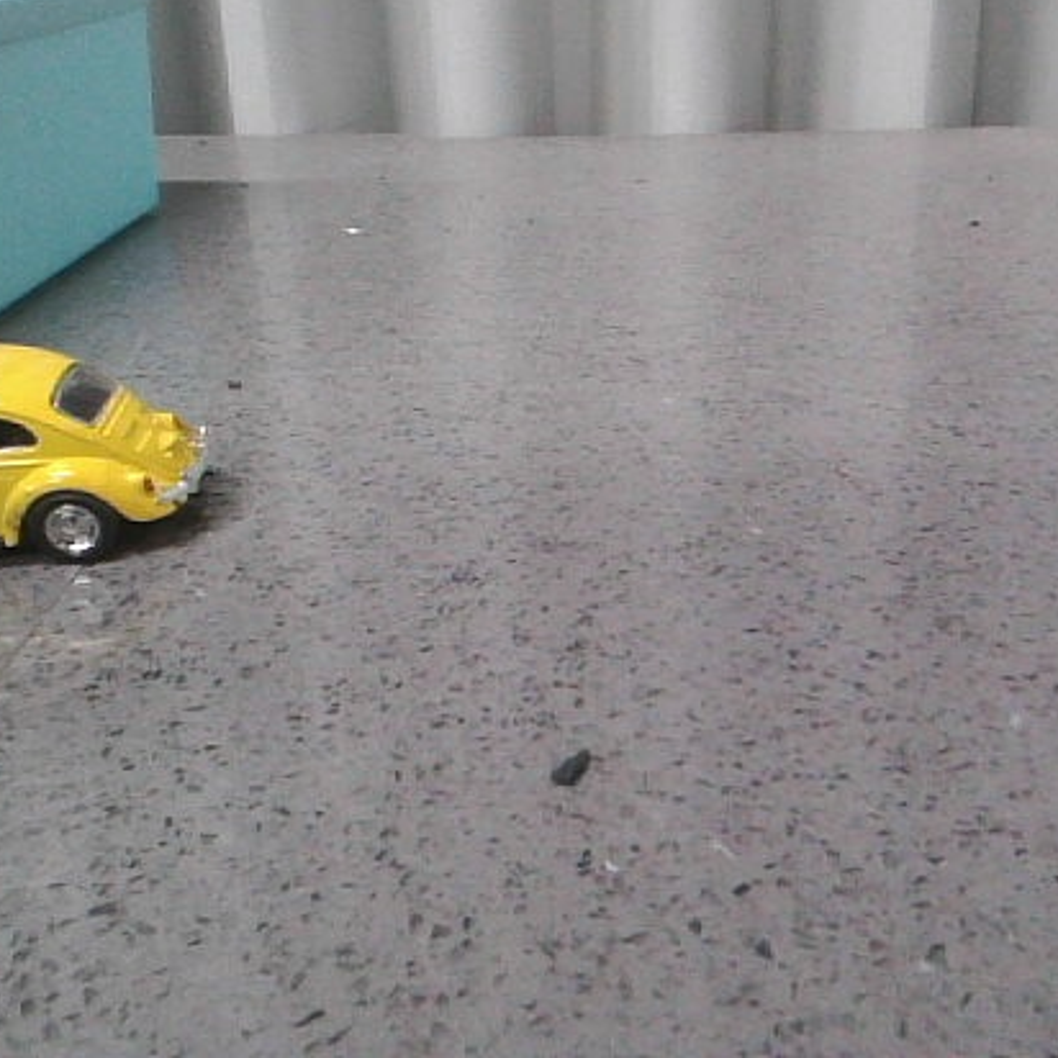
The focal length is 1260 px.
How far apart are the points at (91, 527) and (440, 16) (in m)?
0.499
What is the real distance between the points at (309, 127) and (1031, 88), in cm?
43.2
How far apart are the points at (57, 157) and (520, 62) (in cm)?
31.5
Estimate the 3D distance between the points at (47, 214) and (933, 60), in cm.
47.9
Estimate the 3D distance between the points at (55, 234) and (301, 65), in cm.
29.3
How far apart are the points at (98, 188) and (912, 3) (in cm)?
43.7
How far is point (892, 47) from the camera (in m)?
0.705
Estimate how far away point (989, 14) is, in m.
0.775
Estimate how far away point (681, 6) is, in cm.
69.3
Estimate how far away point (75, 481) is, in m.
0.270
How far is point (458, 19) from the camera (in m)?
0.697
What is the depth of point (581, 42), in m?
0.771
